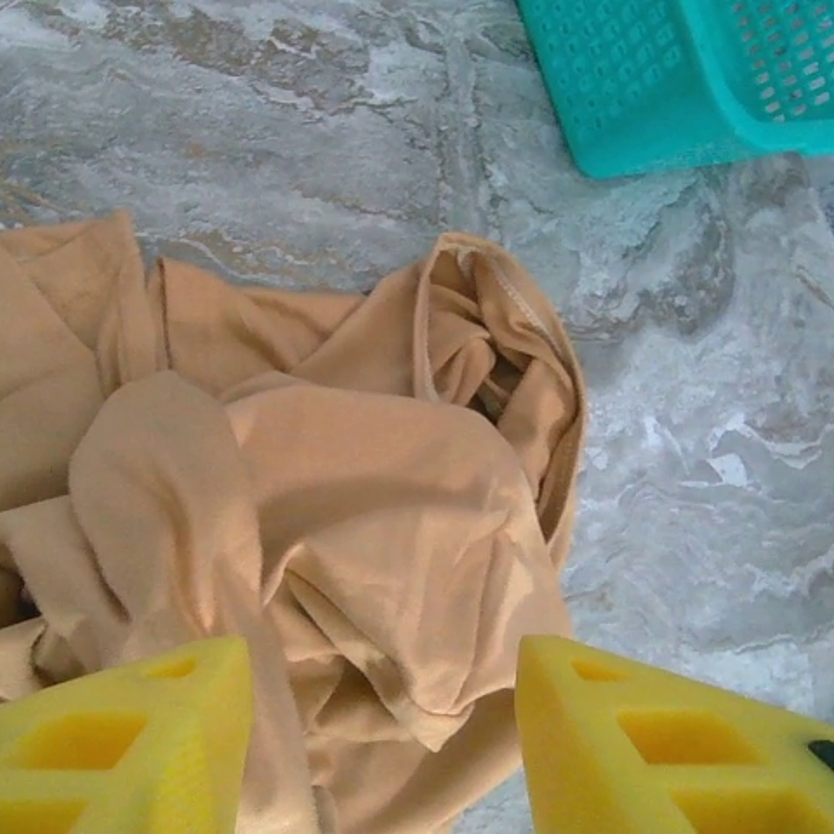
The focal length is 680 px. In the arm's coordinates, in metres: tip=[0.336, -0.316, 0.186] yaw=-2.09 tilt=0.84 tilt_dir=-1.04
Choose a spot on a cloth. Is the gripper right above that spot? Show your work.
Cloth: pixel (200, 503)
Spot straight below the gripper: (148, 627)
Gap right in the picture ≈ -0.007 m (measured in the arm's xy plane; from this camera angle, the point appears right of the landing spot)
Gap up in the picture ≈ 0.032 m
Picture right, in the arm's axes = (cos(yaw), sin(yaw)) = (cos(-2.09), sin(-2.09)) = (-0.496, -0.868)
Picture up, in the arm's axes = (-sin(yaw), cos(yaw)) = (0.868, -0.496)
Move = gap right × picture right + gap up × picture up = -0.007 × (-0.496, -0.868) + 0.032 × (0.868, -0.496) = (0.031, -0.010) m
Goal = tip + move = (0.336, -0.316) + (0.031, -0.010) = (0.367, -0.326) m
Length of the move = √(0.031² + (-0.010)²) = 0.033 m
Lined up (within 0.02 m)? 0.033 ≥ 0.02, so no
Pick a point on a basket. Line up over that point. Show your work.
Basket: pixel (661, 86)
Spot straight below the gripper: (148, 627)
Gap right in the picture ≈ 0.192 m
Gap up in the picture ≈ 0.236 m
Picture right, in the arm's axes = (cos(yaw), sin(yaw)) = (cos(-2.09), sin(-2.09)) = (-0.496, -0.868)
Picture up, in the arm's axes = (-sin(yaw), cos(yaw)) = (0.868, -0.496)
Move = gap right × picture right + gap up × picture up = 0.192 × (-0.496, -0.868) + 0.236 × (0.868, -0.496) = (0.110, -0.284) m
Goal = tip + move = (0.336, -0.316) + (0.110, -0.284) = (0.446, -0.600) m
Length of the move = √(0.110² + (-0.284)²) = 0.305 m
Already lined up (within 0.02 m)? 0.305 ≥ 0.02, so no
